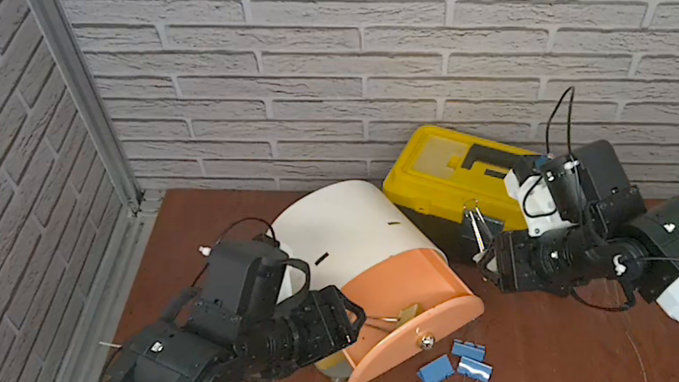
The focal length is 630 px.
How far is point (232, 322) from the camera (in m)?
0.53
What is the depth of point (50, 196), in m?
0.99
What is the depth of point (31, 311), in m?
0.94
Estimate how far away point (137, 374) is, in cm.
48.0
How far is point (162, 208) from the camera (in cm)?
121.7
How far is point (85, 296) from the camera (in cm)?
111.3
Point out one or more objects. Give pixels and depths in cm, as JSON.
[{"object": "blue binder clip shiny", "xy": [477, 370], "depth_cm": 97.5}, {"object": "blue binder clip", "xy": [440, 368], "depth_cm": 98.4}]
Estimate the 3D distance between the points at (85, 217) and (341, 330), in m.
0.69
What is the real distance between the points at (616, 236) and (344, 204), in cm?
46.2
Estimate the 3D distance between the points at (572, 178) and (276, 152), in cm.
74.2
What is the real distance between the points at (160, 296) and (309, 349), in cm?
55.7
